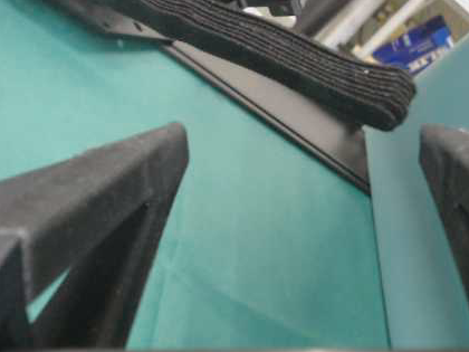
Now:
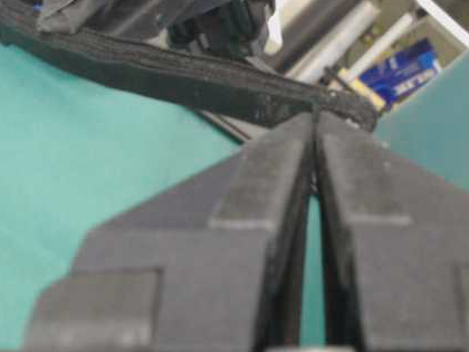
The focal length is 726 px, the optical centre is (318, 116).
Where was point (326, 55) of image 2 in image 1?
[339, 32]
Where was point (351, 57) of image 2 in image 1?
[364, 34]
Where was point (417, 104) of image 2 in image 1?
[430, 80]
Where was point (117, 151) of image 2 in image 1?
[138, 122]
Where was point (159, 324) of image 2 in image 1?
on the gripper
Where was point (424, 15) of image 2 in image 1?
out of view
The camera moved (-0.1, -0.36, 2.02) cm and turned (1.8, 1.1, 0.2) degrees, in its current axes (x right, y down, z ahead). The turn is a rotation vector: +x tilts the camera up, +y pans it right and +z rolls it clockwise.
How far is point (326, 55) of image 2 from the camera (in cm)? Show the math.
In image 1: (339, 32)
Lens distortion: small
Without the rotation = (339, 32) rotated by (-1.8, -1.1, -0.2) degrees = (325, 55)
Parallax in x = 325 − 326 = -1 px, too small to triangulate
Depth by eye ≈ 240.7 cm
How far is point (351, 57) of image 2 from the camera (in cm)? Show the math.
In image 1: (364, 34)
Lens distortion: small
Without the rotation = (364, 34) rotated by (-1.8, -1.1, -0.2) degrees = (350, 57)
Parallax in x = 350 − 351 = -1 px, too small to triangulate
Depth by eye ≈ 246.4 cm
